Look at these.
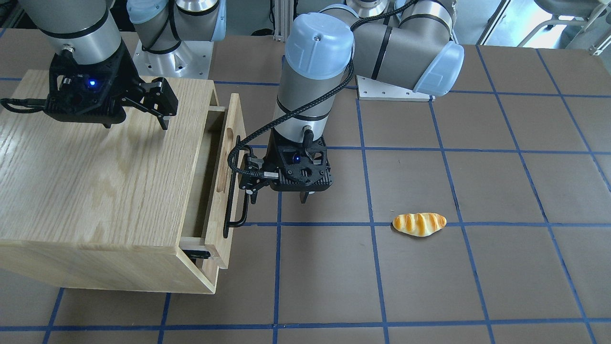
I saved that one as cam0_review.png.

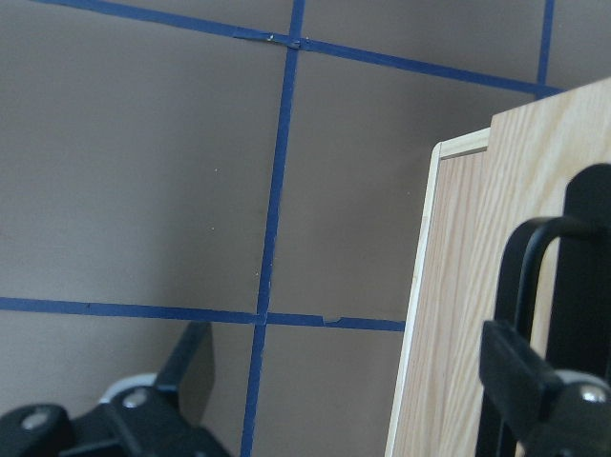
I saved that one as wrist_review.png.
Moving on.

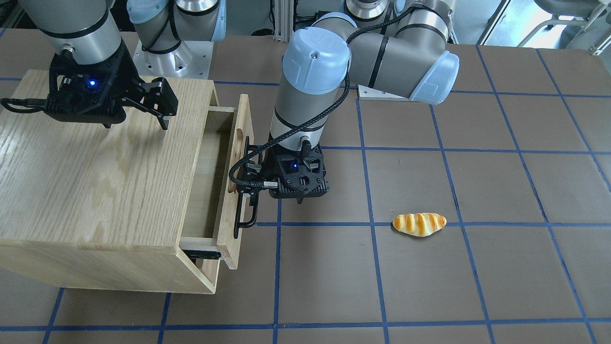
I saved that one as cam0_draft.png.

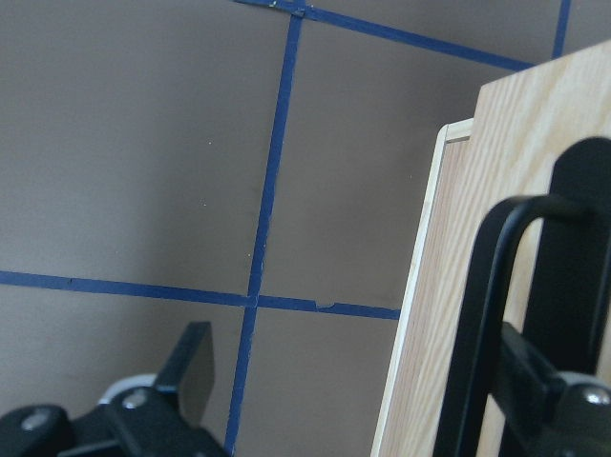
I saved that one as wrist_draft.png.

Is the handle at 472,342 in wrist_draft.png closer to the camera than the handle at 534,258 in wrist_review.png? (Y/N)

Y

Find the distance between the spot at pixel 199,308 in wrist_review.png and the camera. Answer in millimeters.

369

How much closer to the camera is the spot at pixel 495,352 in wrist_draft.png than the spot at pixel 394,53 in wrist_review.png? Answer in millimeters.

261

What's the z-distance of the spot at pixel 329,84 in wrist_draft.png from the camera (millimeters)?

359

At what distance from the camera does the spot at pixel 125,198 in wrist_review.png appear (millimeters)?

354

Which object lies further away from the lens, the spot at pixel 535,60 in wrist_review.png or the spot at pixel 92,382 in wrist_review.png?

spot at pixel 535,60 in wrist_review.png

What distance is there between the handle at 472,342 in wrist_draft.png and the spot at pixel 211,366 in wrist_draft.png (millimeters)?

82

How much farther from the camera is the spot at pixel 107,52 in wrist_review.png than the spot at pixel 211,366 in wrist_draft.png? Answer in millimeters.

201

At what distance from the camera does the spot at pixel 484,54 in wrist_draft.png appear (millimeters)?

384

